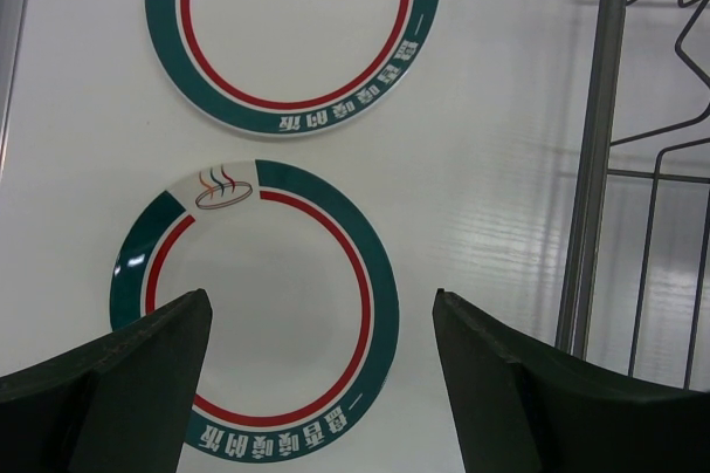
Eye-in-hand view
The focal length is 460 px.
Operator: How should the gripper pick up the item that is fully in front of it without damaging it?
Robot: Grip it gently by the rim and keep it level while lifting so it doesn't slip or chip.
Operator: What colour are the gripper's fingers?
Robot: The gripper's fingers are black.
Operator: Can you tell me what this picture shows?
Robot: Two round plates with decorated rims and Chinese lettering lie on a pale surface beside a metal wire rack, with a gripper's dark fingers in the foreground.
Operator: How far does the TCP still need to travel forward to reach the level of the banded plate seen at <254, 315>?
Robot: 0.087 m more.
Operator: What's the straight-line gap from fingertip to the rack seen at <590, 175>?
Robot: I estimate 0.140 m.
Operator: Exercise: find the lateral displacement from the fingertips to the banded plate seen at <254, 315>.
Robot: My estimate is 0.052 m left.
